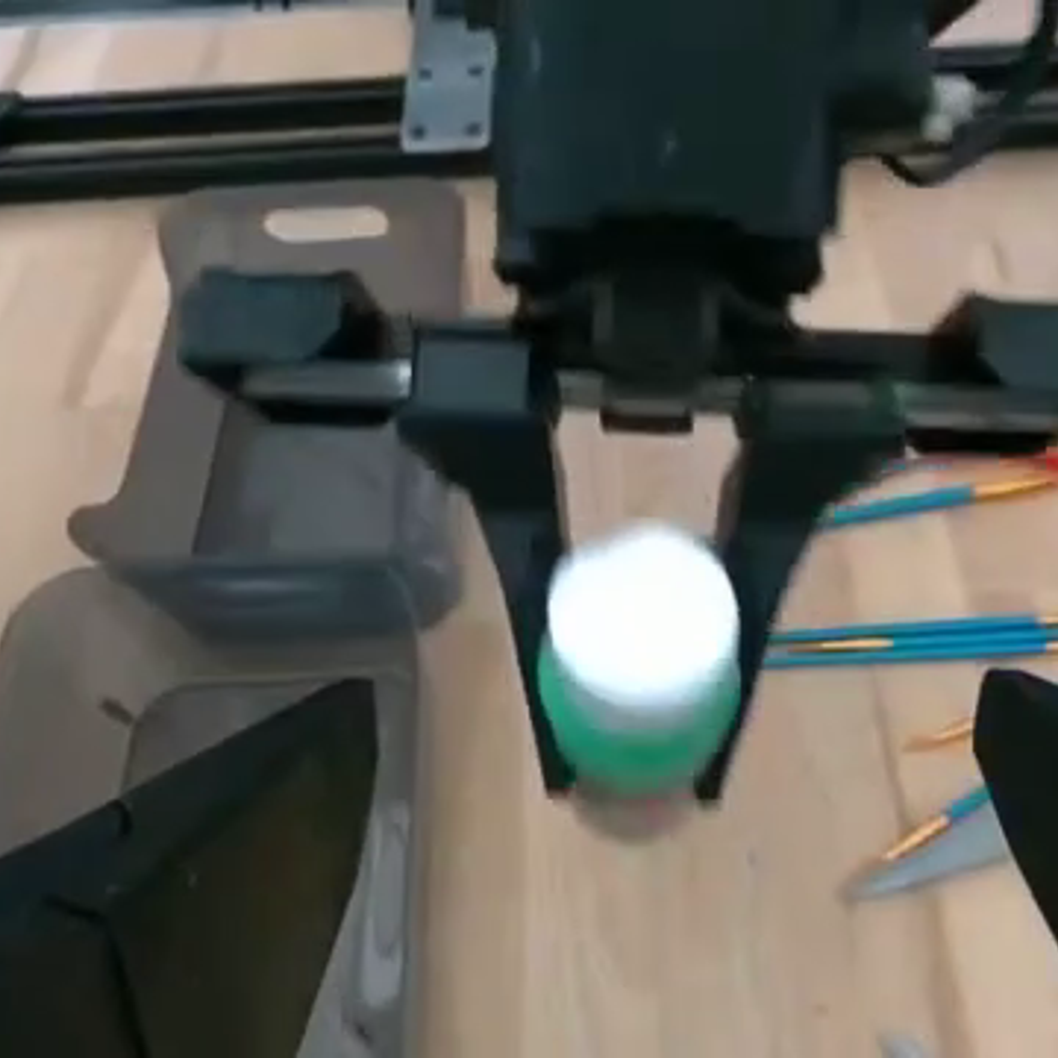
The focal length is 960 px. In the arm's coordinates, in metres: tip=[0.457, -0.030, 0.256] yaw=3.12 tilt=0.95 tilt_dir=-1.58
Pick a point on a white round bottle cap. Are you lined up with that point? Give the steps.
White round bottle cap: at (639, 662)
Where the gripper would land, going straight down: (639, 1025)
Gap right in the picture ≈ -0.003 m
Gap up in the picture ≈ 0.024 m
Picture right, in the arm's axes = (cos(yaw), sin(yaw)) = (cos(3.12), sin(3.12)) = (-1.000, 0.022)
Picture up, in the arm's axes = (-sin(yaw), cos(yaw)) = (-0.022, -1.000)
Move = gap right × picture right + gap up × picture up = -0.003 × (-1.000, 0.022) + 0.024 × (-0.022, -1.000) = (0.002, -0.024) m
Goal = tip + move = (0.457, -0.030) + (0.002, -0.024) = (0.459, -0.054) m
Length of the move = √(0.002² + (-0.024)²) = 0.024 m
Lined up (within 0.02 m)? 0.024 ≥ 0.02, so no
